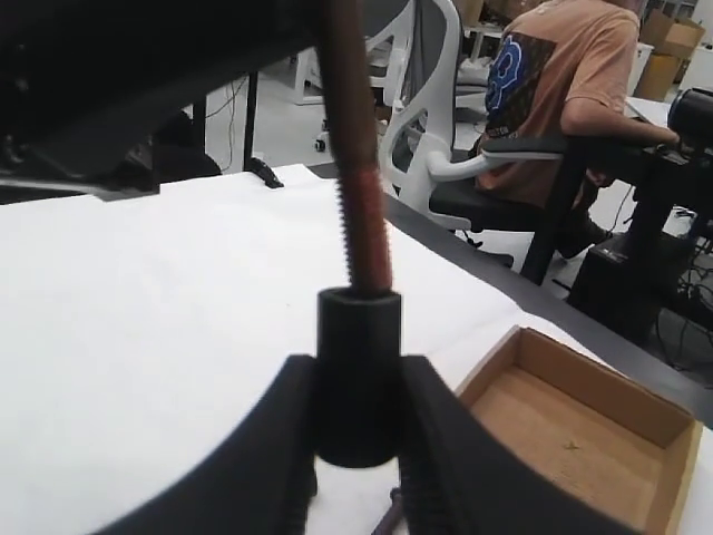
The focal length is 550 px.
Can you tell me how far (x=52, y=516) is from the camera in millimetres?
314

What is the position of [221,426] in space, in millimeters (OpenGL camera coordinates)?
(-95, -130, -388)

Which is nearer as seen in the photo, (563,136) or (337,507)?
(337,507)

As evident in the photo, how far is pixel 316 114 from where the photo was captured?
3346 millimetres

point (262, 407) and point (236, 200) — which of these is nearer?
point (262, 407)

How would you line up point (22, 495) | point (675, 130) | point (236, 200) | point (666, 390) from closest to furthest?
1. point (22, 495)
2. point (666, 390)
3. point (236, 200)
4. point (675, 130)

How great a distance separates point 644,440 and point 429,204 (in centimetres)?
115.0

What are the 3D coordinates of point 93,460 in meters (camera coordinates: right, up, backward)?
(-0.166, -0.138, -0.348)

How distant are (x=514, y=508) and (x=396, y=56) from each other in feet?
8.737

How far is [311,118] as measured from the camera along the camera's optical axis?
326.7cm

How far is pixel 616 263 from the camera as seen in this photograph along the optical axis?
1.536m

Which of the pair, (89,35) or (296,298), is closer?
(89,35)

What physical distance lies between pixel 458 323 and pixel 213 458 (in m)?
0.487

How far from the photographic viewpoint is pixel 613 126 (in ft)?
4.070

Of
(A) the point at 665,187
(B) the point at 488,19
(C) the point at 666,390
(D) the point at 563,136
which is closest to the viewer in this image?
(C) the point at 666,390

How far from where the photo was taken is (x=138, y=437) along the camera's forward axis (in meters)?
0.369

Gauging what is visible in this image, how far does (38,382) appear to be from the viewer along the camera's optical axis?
1.292 ft

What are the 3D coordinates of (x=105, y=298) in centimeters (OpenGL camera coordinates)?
(-22.2, -4.9, -48.7)

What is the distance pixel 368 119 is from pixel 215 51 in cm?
3.2

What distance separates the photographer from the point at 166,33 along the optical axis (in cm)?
10.1

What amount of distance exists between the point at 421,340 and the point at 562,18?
117.6cm

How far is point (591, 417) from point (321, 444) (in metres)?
0.418

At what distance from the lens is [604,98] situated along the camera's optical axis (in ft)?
4.173
